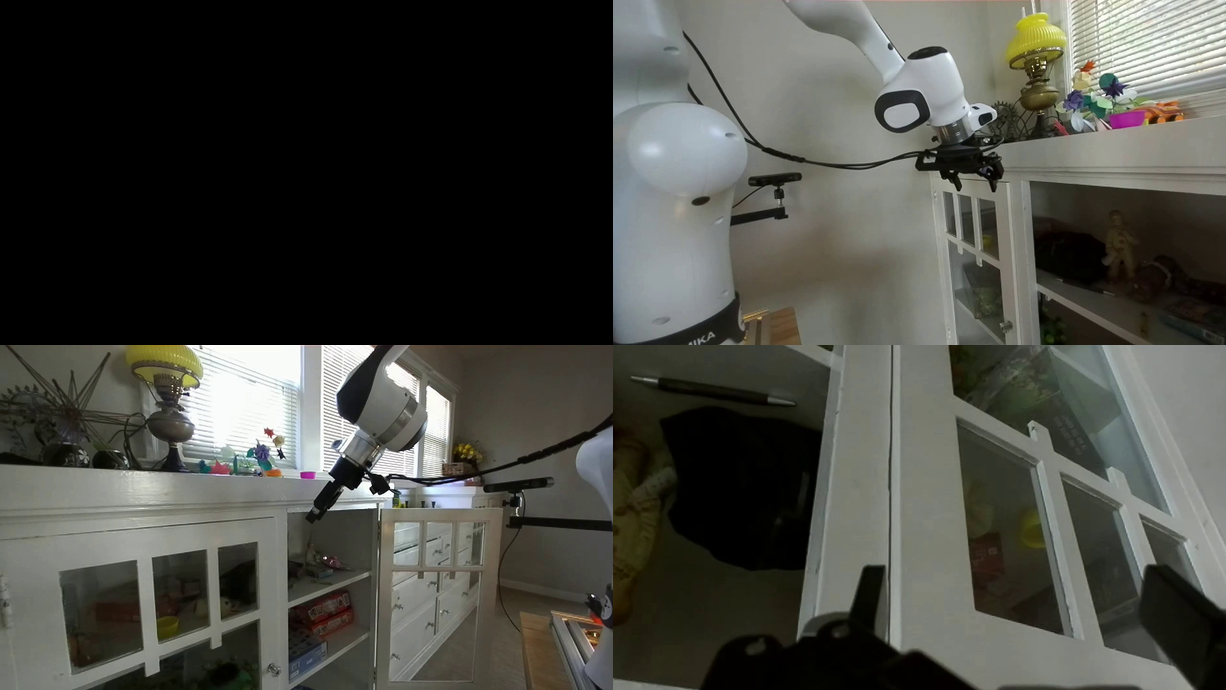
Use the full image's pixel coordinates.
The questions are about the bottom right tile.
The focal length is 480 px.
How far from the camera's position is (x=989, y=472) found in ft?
1.583

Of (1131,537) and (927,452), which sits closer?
(927,452)

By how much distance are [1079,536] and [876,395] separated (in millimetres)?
278

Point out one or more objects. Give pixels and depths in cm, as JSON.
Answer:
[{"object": "door", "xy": [923, 443], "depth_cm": 35.7}]

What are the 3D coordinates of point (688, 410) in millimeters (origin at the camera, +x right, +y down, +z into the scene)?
(-205, -95, 428)

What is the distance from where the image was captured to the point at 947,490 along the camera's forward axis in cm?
34.5

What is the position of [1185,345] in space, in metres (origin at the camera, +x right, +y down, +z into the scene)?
(0.419, -0.271, 0.748)

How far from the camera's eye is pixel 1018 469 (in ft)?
1.555

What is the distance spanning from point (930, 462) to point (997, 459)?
132mm

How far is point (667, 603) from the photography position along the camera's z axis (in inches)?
24.15

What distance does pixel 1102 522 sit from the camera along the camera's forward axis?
20.18 inches

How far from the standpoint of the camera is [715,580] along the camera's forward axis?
665mm

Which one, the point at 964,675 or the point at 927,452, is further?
the point at 927,452

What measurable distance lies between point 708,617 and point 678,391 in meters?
0.339

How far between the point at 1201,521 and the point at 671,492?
61.9 centimetres

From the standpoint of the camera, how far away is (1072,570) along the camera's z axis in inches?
15.23

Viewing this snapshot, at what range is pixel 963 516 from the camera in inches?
13.53

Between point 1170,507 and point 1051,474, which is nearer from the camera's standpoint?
point 1051,474
